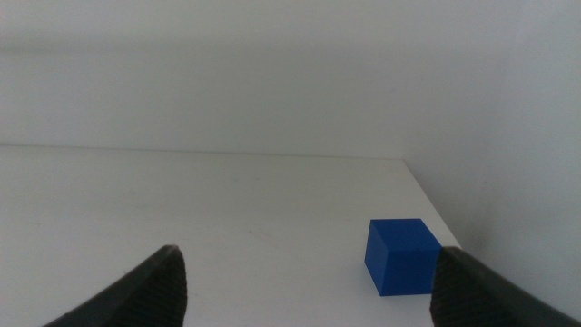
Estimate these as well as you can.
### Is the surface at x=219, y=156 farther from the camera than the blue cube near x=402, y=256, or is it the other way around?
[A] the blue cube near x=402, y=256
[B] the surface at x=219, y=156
[B] the surface at x=219, y=156

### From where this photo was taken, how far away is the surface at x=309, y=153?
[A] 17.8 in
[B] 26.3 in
[B] 26.3 in

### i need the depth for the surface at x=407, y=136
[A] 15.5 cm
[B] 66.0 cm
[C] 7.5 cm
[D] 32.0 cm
[B] 66.0 cm

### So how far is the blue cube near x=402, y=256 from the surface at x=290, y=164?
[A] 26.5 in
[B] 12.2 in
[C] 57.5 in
[B] 12.2 in

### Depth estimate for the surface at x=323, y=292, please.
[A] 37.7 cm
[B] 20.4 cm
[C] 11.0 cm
[A] 37.7 cm

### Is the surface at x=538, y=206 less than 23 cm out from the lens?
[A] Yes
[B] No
[B] No

